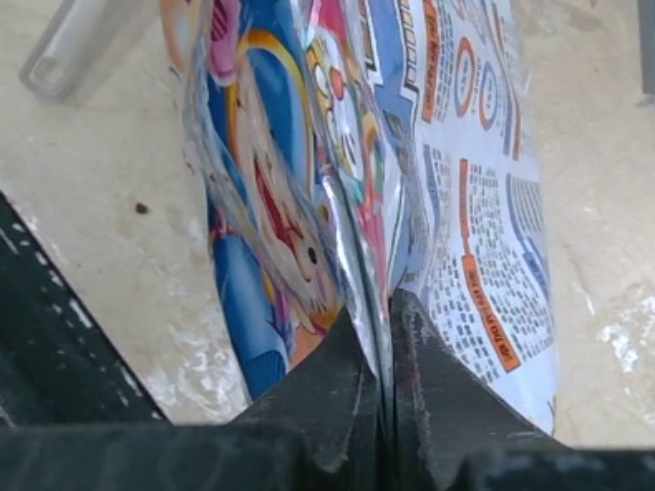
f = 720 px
The camera depth at pixel (601, 317) is 408 mm.
In the real scene, pixel (189, 241) and pixel (35, 354) are separated by 100 mm, point to point.
The distance between the lens and pixel (80, 374) is 402 mm.
Between pixel (332, 382) and pixel (35, 354), the one that lies farther from the camera is pixel (35, 354).
The camera depth at pixel (377, 347) is 110 mm.
The z-distance from the camera to pixel (584, 145) is 414 mm.
Pixel (189, 241) sits 409 mm from the camera.
